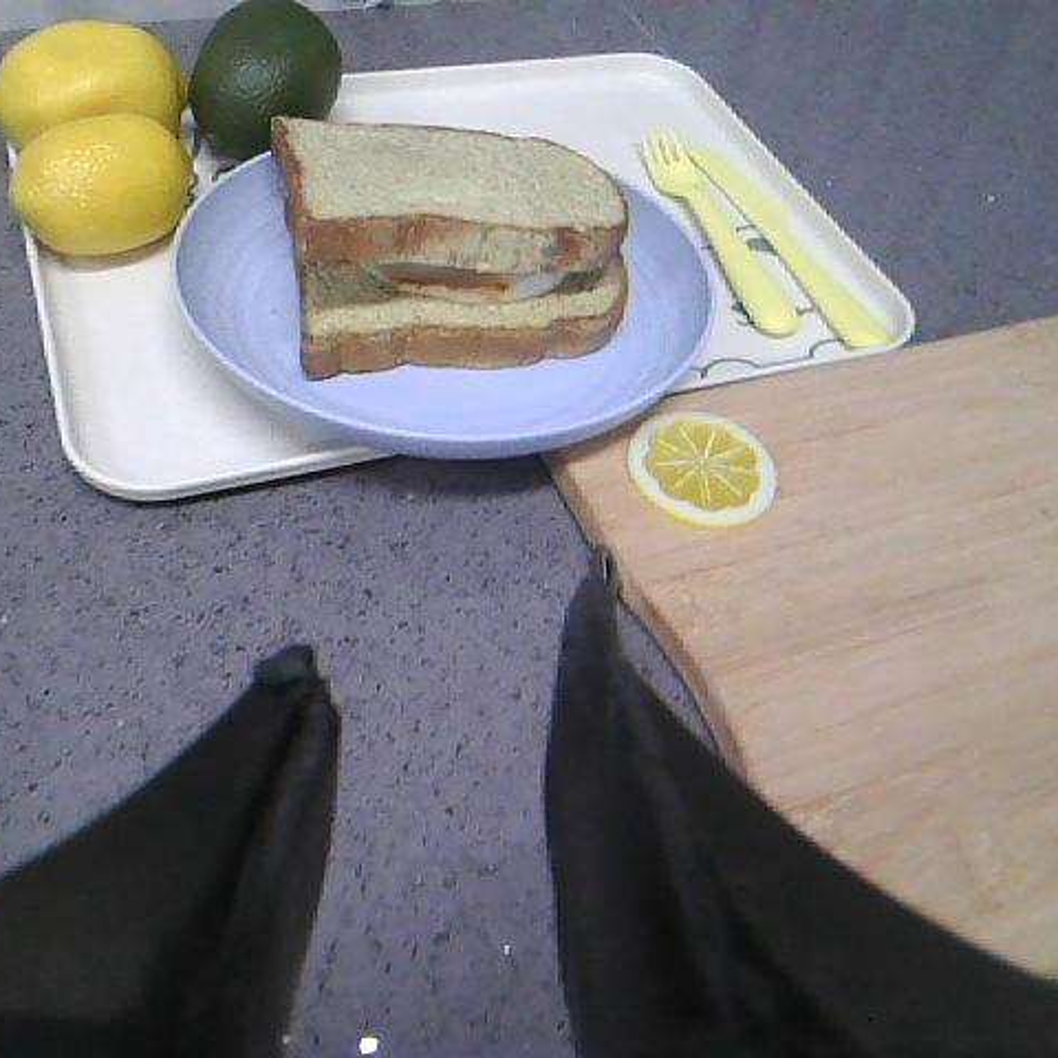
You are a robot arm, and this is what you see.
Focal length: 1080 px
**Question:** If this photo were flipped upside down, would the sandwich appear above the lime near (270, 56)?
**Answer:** Yes.

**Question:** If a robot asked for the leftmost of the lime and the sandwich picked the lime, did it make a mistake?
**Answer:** No.

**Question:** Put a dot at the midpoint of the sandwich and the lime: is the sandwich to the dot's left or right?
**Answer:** Right.

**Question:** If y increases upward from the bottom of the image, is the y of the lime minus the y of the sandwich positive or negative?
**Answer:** Positive.

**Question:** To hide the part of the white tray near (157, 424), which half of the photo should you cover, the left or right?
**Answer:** Left.

